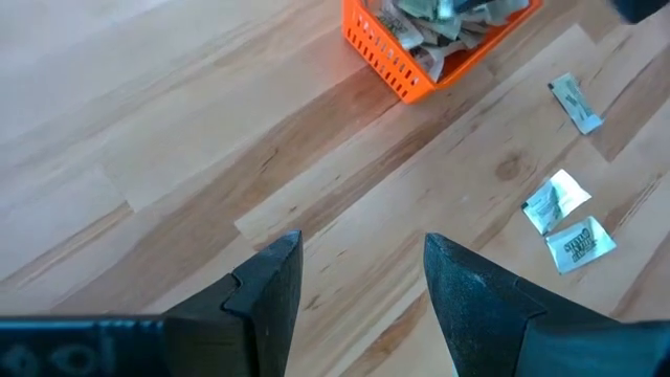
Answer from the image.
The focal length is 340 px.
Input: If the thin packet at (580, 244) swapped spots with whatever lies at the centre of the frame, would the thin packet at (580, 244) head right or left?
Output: left
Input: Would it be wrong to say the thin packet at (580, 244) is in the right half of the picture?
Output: no
